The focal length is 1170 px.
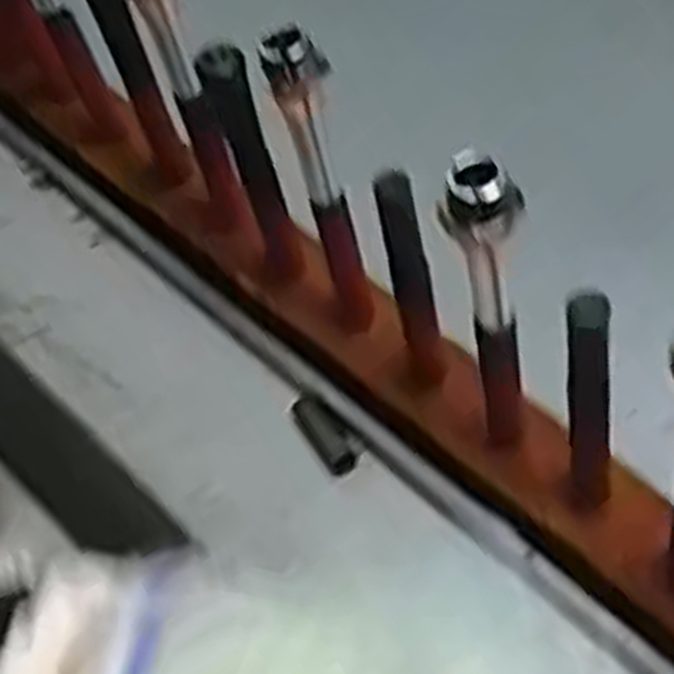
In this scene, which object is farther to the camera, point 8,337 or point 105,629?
point 8,337

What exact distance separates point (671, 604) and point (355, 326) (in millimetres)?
203

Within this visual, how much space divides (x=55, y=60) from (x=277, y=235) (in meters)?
0.223

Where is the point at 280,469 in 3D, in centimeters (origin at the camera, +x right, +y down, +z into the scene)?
(-2.6, 6.2, 54.3)

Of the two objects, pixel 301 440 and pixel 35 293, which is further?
pixel 35 293

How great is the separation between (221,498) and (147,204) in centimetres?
21.1

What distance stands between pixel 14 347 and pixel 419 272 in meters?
0.270

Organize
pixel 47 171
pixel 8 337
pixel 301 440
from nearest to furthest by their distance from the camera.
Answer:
1. pixel 301 440
2. pixel 8 337
3. pixel 47 171

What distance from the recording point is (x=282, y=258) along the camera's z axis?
0.605 metres

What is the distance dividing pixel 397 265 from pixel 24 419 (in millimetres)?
520

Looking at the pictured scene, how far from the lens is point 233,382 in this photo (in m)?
0.589

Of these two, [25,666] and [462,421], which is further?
[462,421]

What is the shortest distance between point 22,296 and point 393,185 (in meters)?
0.306

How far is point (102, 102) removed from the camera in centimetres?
70.3

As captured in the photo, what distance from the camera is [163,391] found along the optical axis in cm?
60.9

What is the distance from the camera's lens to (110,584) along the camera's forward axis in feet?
0.878

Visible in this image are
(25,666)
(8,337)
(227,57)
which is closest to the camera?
(25,666)

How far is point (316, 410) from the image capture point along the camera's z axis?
569 millimetres

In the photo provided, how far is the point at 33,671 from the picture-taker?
0.252 meters

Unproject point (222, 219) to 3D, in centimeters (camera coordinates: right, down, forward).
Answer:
(-6.0, -6.2, 63.5)

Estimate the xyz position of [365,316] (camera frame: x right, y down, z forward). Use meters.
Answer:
(0.014, -0.010, 0.572)

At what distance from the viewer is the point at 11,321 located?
25.51 inches

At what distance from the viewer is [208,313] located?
2.092 feet
